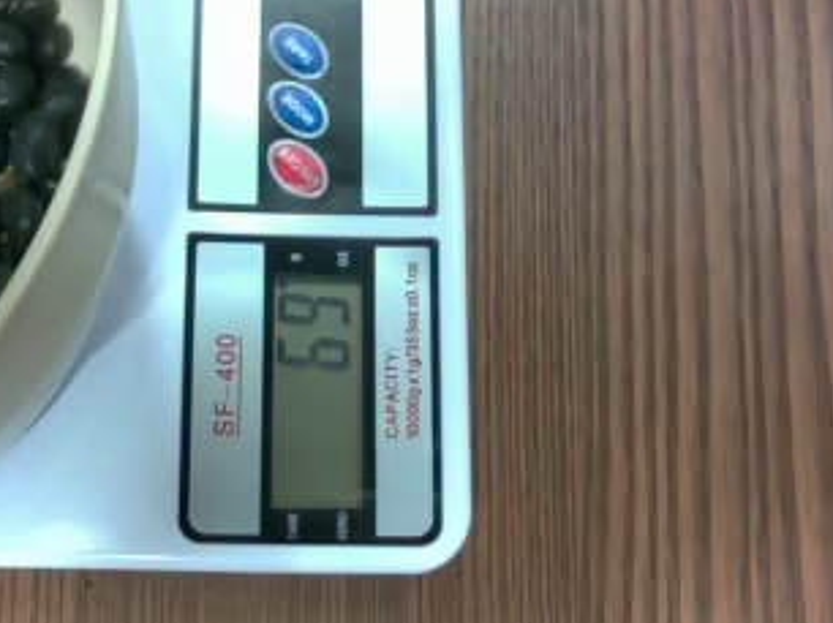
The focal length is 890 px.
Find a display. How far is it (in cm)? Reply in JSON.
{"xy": [319, 303], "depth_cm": 19.6}
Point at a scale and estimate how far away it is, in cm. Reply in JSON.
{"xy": [246, 444], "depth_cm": 19.1}
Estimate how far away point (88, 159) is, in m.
0.11
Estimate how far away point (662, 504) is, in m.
0.20
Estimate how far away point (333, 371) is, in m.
0.19
